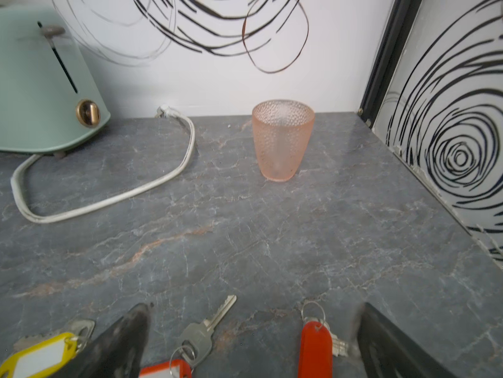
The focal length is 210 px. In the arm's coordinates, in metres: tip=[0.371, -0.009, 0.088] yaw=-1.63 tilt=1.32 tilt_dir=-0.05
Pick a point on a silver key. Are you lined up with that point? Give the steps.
Silver key: at (200, 336)
Where the gripper would land if lowered straight down: (257, 361)
Gap right in the picture ≈ -0.042 m
Gap up in the picture ≈ 0.013 m
Picture right, in the arm's axes = (cos(yaw), sin(yaw)) = (cos(-1.63), sin(-1.63)) = (-0.059, -0.998)
Picture up, in the arm's axes = (-sin(yaw), cos(yaw)) = (0.998, -0.059)
Move = gap right × picture right + gap up × picture up = -0.042 × (-0.059, -0.998) + 0.013 × (0.998, -0.059) = (0.015, 0.041) m
New position = tip + move = (0.371, -0.009) + (0.015, 0.041) = (0.386, 0.032) m
Distance to move = √(0.015² + 0.041²) = 0.044 m
Lined up (within 0.02 m)? 0.044 ≥ 0.02, so no
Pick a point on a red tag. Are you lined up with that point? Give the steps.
Red tag: at (315, 347)
Where the gripper would land if lowered straight down: (257, 361)
Gap right in the picture ≈ 0.042 m
Gap up in the picture ≈ 0.006 m
Picture right, in the arm's axes = (cos(yaw), sin(yaw)) = (cos(-1.63), sin(-1.63)) = (-0.059, -0.998)
Picture up, in the arm's axes = (-sin(yaw), cos(yaw)) = (0.998, -0.059)
Move = gap right × picture right + gap up × picture up = 0.042 × (-0.059, -0.998) + 0.006 × (0.998, -0.059) = (0.004, -0.042) m
New position = tip + move = (0.371, -0.009) + (0.004, -0.042) = (0.375, -0.051) m
Distance to move = √(0.004² + (-0.042)²) = 0.042 m
Lined up (within 0.02 m)? 0.042 ≥ 0.02, so no
